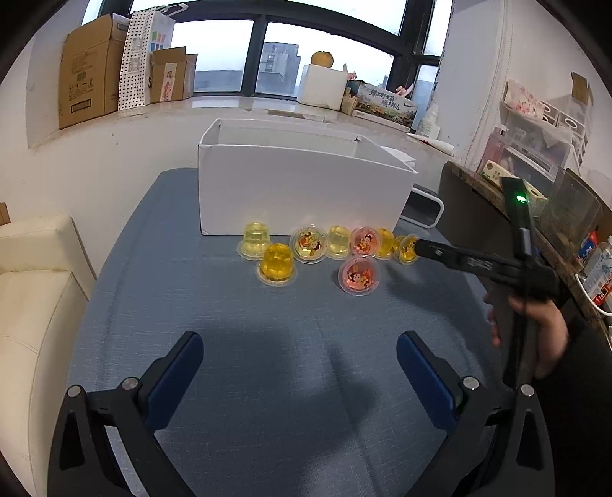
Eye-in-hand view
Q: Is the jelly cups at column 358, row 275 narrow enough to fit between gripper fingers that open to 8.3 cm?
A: Yes.
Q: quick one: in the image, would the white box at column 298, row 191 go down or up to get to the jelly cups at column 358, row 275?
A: Down.
